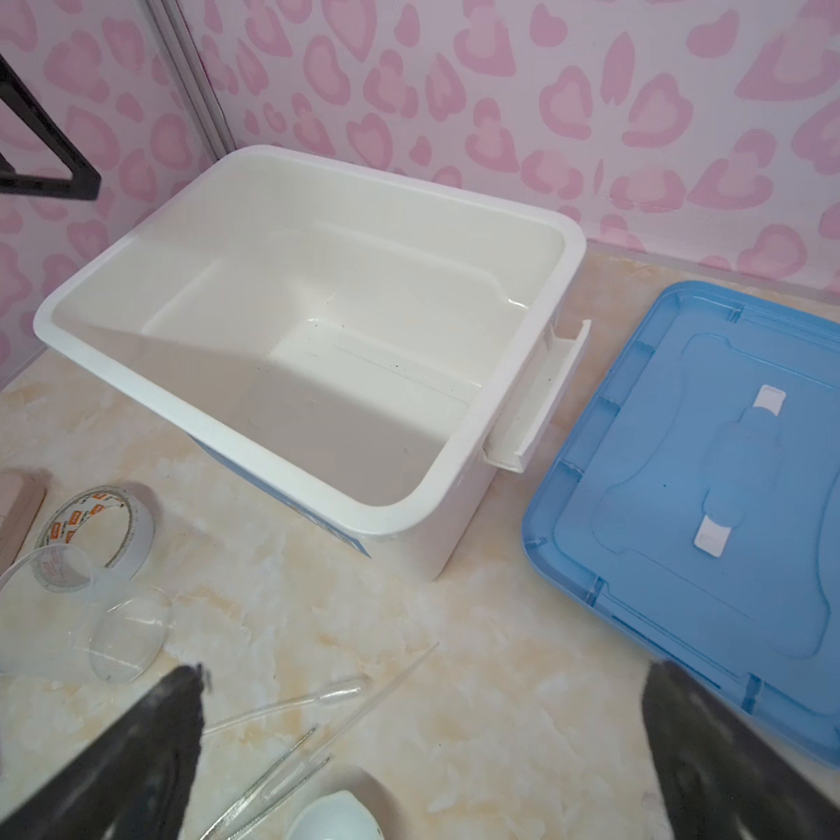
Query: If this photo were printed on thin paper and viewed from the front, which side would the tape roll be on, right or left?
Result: left
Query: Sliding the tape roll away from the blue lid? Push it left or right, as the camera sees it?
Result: left
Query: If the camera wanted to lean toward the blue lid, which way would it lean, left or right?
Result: right
